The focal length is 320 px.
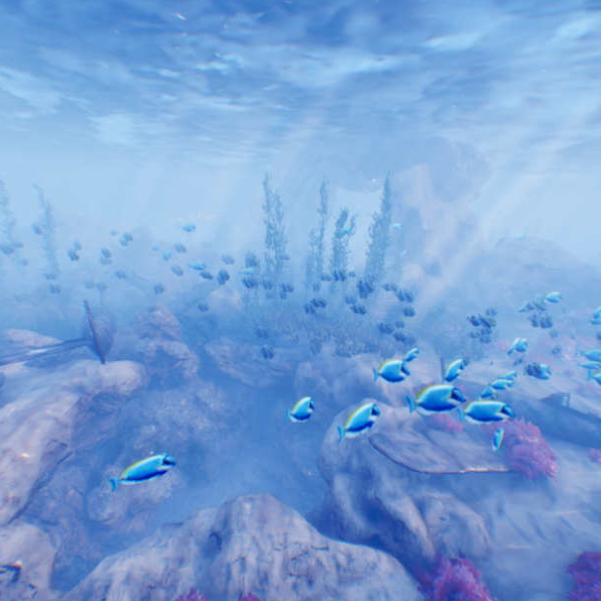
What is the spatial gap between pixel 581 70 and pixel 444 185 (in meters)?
11.9

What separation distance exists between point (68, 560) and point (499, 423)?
1261 centimetres

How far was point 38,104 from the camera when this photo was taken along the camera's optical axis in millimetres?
22252

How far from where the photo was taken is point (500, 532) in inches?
273

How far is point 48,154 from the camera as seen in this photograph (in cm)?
4411

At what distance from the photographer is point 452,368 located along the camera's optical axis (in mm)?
5799

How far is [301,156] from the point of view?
32.3m

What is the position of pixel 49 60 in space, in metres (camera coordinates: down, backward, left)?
(-11.47, -15.40, 12.06)

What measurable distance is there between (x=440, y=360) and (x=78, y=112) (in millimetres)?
29431

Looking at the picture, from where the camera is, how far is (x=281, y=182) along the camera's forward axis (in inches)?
1519

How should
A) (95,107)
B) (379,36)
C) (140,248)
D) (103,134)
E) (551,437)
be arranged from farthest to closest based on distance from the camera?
(103,134) → (140,248) → (95,107) → (379,36) → (551,437)

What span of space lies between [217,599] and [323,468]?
4509 mm

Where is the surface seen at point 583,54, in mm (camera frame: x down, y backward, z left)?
(-9316, -12213, -10733)

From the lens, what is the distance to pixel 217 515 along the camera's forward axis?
24.2 ft

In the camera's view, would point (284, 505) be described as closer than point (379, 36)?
Yes

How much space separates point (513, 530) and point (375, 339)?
27.4ft

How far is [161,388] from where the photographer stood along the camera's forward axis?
1316 cm

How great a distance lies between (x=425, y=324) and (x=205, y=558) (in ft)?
49.3

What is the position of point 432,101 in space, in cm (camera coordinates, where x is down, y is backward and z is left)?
(-1091, -1766, -729)

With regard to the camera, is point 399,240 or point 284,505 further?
point 399,240

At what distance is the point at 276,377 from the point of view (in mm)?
14120

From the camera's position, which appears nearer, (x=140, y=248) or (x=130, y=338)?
(x=130, y=338)

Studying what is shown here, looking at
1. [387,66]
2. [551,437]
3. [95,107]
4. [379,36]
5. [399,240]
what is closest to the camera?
[551,437]
